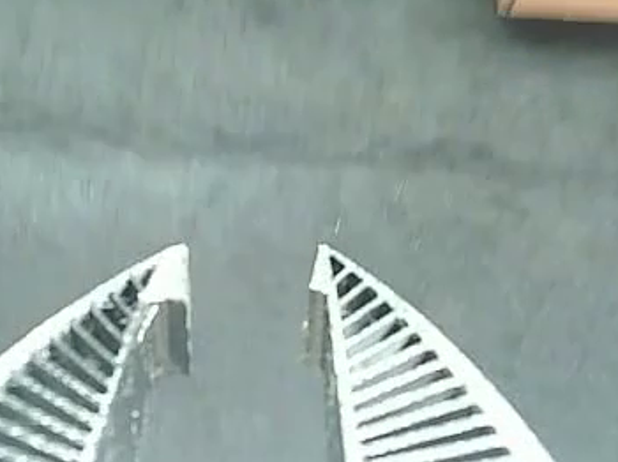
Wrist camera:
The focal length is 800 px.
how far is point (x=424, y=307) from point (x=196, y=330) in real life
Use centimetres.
7.6 cm
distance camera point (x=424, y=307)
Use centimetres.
27.3 cm
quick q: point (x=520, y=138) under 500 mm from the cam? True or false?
True
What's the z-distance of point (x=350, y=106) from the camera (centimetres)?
29.5 cm
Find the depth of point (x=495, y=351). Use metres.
0.272 m
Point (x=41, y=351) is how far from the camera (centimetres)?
9.9 cm
